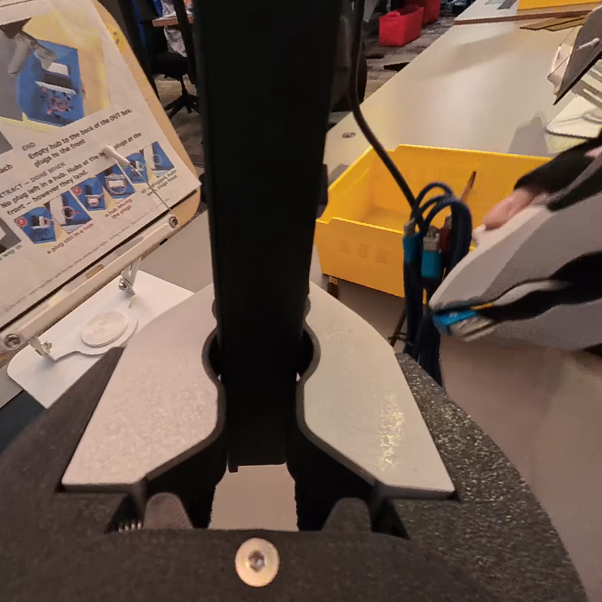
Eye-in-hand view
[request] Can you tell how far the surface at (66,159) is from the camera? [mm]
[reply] 310 millimetres.
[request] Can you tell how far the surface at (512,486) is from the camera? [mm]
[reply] 67 millimetres.
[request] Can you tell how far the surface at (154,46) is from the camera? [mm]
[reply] 2810 millimetres.
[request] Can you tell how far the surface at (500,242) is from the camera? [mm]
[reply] 158 millimetres.
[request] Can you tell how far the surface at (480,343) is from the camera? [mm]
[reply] 414 millimetres.
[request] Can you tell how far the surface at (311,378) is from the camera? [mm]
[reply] 85 millimetres.
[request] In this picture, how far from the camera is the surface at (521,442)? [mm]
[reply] 334 millimetres.
